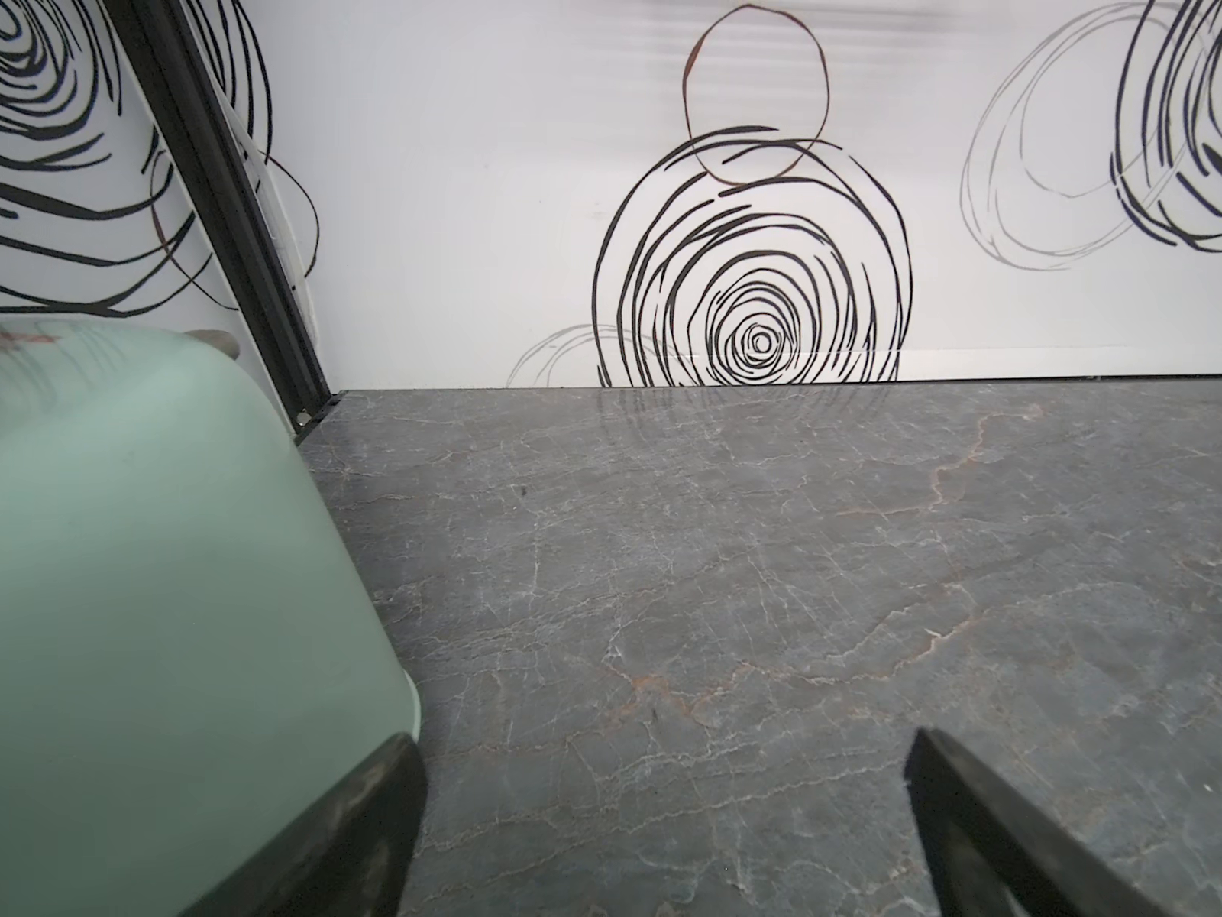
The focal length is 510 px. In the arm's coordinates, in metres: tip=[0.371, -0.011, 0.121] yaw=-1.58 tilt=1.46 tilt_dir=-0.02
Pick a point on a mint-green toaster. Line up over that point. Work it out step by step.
Mint-green toaster: at (95, 596)
Going straight down, the gripper lands: below the picture
Gap right in the picture ≈ -0.113 m
Gap up in the picture ≈ 0.020 m
Picture right, in the arm's axes = (cos(yaw), sin(yaw)) = (cos(-1.58), sin(-1.58)) = (-0.009, -1.000)
Picture up, in the arm's axes = (-sin(yaw), cos(yaw)) = (1.000, -0.009)
Move = gap right × picture right + gap up × picture up = -0.113 × (-0.009, -1.000) + 0.020 × (1.000, -0.009) = (0.021, 0.113) m
New position = tip + move = (0.371, -0.011) + (0.021, 0.113) = (0.392, 0.102) m
Length of the move = √(0.021² + 0.113²) = 0.115 m
Already lined up (within 0.02 m)? 0.115 ≥ 0.02, so no
